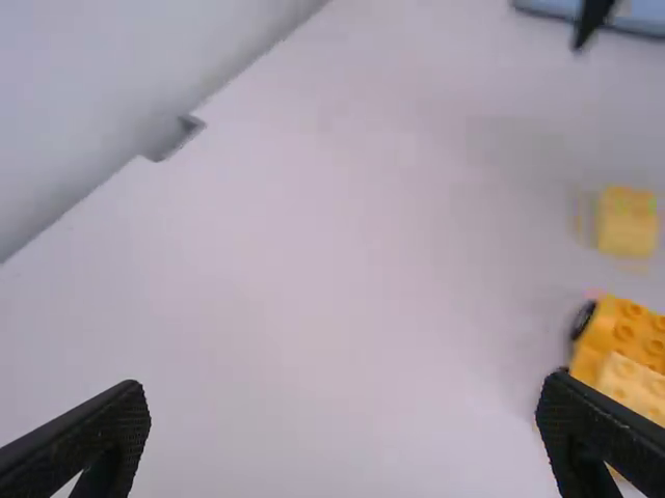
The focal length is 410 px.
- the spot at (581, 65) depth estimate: 40.3 centimetres
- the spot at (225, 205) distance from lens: 34.6 centimetres
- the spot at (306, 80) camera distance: 43.5 centimetres
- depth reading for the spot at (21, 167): 33.7 centimetres
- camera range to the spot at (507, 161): 34.2 centimetres
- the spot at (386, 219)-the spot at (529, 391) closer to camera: The spot at (529, 391)
